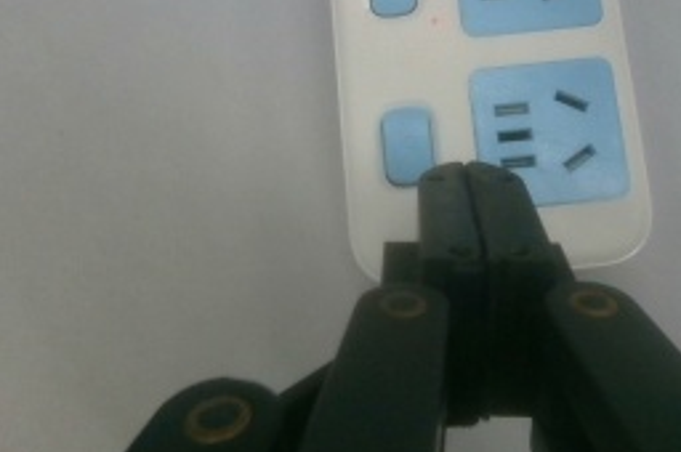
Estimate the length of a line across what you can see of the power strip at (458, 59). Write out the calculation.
Physical span ≈ 6.9 cm
Opposite edges: (339, 69), (623, 46)
Apparent span = √((623 − 339)² + (69 − 46)²) = 285 px
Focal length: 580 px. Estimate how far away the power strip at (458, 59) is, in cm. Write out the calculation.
Depth = focal length × physical span ÷ apparent span = 580 × 6.9 ÷ 285 = 14.0 cm
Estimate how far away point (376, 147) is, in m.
0.138
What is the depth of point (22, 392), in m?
0.158
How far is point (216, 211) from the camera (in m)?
0.165
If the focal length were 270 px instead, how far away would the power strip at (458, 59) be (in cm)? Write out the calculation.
Depth = focal length × physical span ÷ apparent span = 270 × 6.9 ÷ 285 = 6.5 cm
